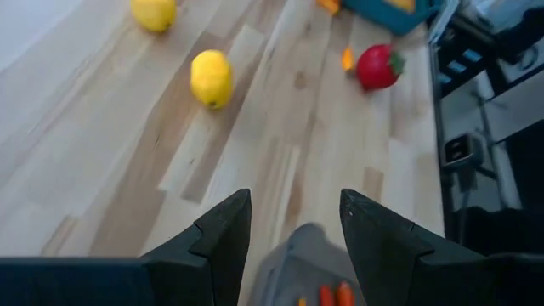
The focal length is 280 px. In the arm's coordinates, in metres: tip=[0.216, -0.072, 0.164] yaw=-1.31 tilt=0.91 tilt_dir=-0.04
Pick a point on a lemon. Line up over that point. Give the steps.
Lemon: pixel (210, 65)
Going straight down, the gripper lands at: (217, 262)
Gap right in the picture ≈ -0.036 m
Gap up in the picture ≈ 0.190 m
Picture right, in the arm's axes = (cos(yaw), sin(yaw)) = (cos(-1.31), sin(-1.31)) = (0.258, -0.966)
Picture up, in the arm's axes = (-sin(yaw), cos(yaw)) = (0.966, 0.258)
Move = gap right × picture right + gap up × picture up = -0.036 × (0.258, -0.966) + 0.190 × (0.966, 0.258) = (0.174, 0.084) m
New position = tip + move = (0.216, -0.072) + (0.174, 0.084) = (0.390, 0.012) m
Distance to move = √(0.174² + 0.084²) = 0.193 m
Lined up before the move (within 0.02 m)? 0.193 ≥ 0.02, so no
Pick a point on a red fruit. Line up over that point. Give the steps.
Red fruit: pixel (380, 63)
Going straight down, the gripper lands at: (217, 262)
Gap right in the picture ≈ 0.198 m
Gap up in the picture ≈ 0.274 m
Picture right, in the arm's axes = (cos(yaw), sin(yaw)) = (cos(-1.31), sin(-1.31)) = (0.258, -0.966)
Picture up, in the arm's axes = (-sin(yaw), cos(yaw)) = (0.966, 0.258)
Move = gap right × picture right + gap up × picture up = 0.198 × (0.258, -0.966) + 0.274 × (0.966, 0.258) = (0.316, -0.121) m
New position = tip + move = (0.216, -0.072) + (0.316, -0.121) = (0.532, -0.193) m
Distance to move = √(0.316² + (-0.121)²) = 0.338 m
Lined up before the move (within 0.02 m)? 0.338 ≥ 0.02, so no
